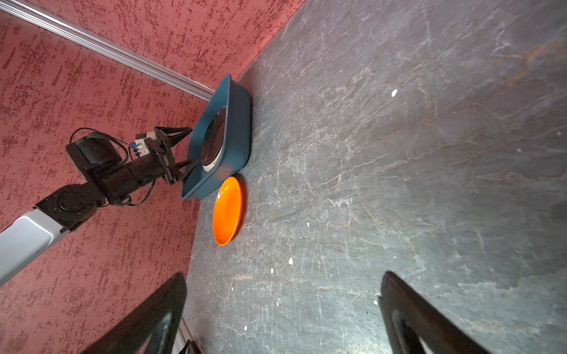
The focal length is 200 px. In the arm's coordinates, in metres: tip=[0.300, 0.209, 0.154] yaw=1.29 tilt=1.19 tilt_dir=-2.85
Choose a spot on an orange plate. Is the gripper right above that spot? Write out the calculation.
Orange plate: at (227, 211)
Going straight down, the gripper lands at: (410, 277)
Gap right in the picture ≈ -0.370 m
Gap up in the picture ≈ 0.127 m
Picture right, in the arm's axes = (cos(yaw), sin(yaw)) = (cos(1.29), sin(1.29)) = (0.277, 0.961)
Picture up, in the arm's axes = (-sin(yaw), cos(yaw)) = (-0.961, 0.277)
Move = gap right * picture right + gap up * picture up = -0.370 * (0.277, 0.961) + 0.127 * (-0.961, 0.277) = (-0.225, -0.320) m
Goal = tip + move = (0.300, 0.209) + (-0.225, -0.320) = (0.075, -0.111) m
Length of the move = sqrt((-0.225)^2 + (-0.320)^2) = 0.391 m
Lined up (within 0.02 m)? 0.391 >= 0.02, so no
